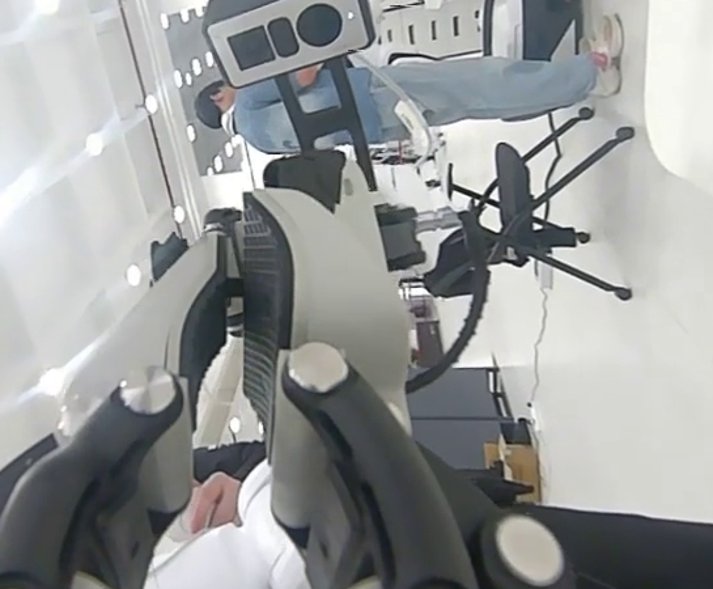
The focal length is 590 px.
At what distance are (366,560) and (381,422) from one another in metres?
0.017

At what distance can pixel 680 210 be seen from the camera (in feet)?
7.228

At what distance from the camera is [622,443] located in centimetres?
301.1

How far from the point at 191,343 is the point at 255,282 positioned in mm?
22

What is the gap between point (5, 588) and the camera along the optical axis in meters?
0.060

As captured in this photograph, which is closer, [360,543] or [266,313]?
[360,543]

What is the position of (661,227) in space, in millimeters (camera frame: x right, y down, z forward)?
(1038, -263, 2346)

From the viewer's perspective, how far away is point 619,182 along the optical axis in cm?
264.2

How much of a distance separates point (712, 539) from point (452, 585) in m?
0.879

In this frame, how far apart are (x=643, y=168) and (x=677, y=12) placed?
2.155 meters

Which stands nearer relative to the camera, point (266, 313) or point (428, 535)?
point (428, 535)

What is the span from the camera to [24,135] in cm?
525.0

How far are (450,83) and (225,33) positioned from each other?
2.370m

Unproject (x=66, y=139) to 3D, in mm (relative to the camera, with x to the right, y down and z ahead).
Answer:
(-3196, -1702, 5748)

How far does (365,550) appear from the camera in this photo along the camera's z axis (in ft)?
0.266

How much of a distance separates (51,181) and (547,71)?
508.0cm

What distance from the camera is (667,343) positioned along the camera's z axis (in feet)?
8.048

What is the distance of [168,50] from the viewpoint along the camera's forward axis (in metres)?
7.002

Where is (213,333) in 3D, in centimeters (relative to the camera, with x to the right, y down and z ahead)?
(-2.9, 0.7, 11.2)

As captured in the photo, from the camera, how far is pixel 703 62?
1.378ft
